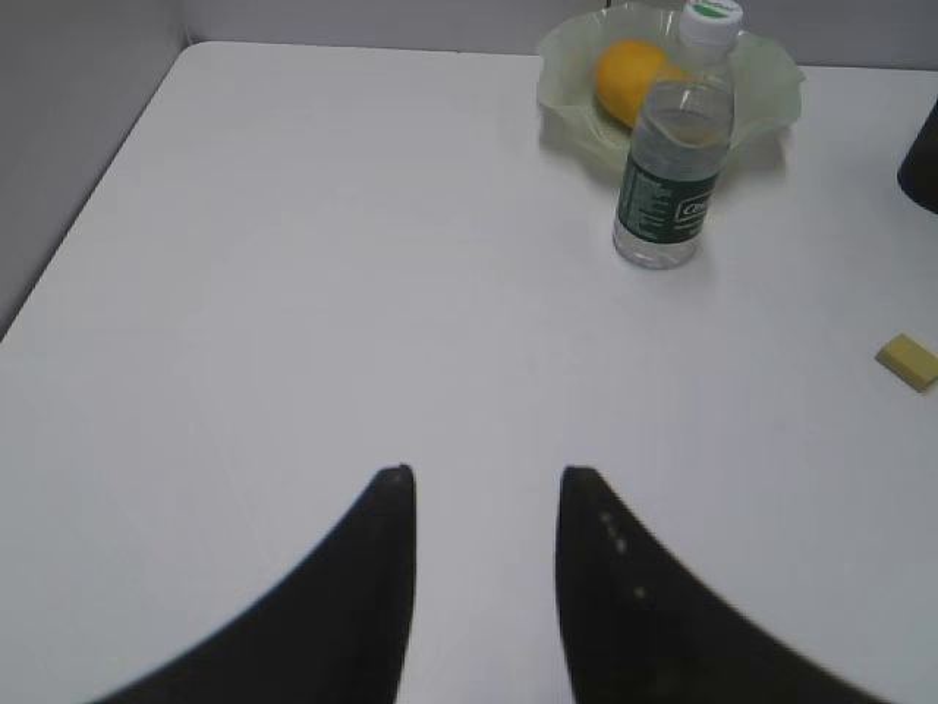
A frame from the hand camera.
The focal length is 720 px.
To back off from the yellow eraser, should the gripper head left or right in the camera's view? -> left
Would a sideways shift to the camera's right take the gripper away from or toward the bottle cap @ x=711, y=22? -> toward
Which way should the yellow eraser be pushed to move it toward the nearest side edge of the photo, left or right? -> right
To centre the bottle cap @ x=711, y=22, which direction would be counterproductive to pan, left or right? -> left
